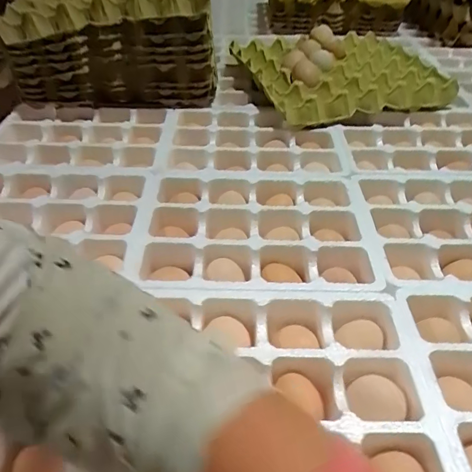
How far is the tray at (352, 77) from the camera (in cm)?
69.9
